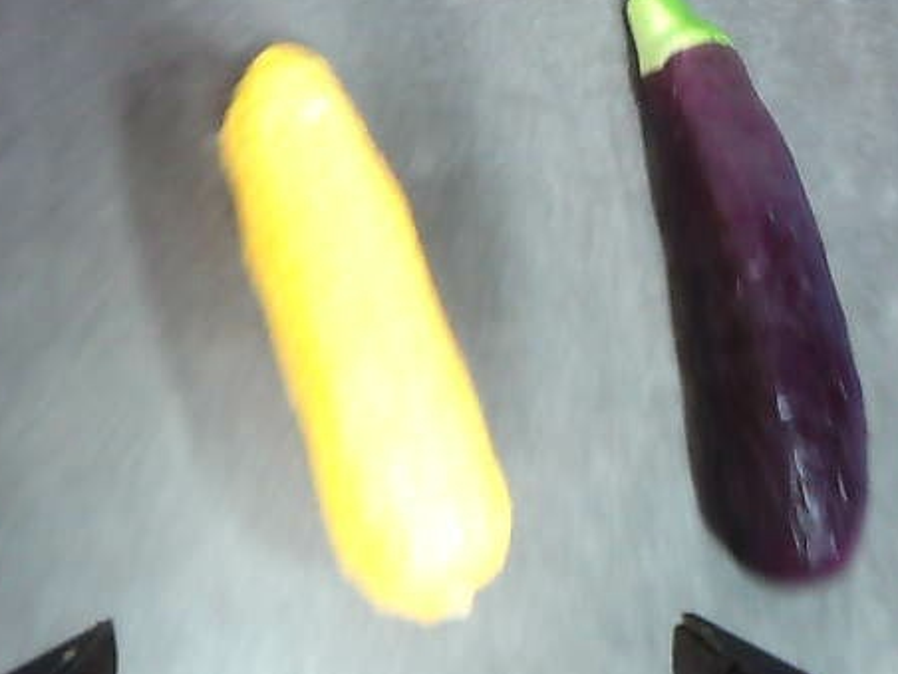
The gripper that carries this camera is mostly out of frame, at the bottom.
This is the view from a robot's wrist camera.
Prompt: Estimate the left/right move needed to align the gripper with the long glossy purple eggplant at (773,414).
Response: right 100 mm

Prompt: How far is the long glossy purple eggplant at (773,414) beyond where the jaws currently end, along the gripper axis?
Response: 117 mm

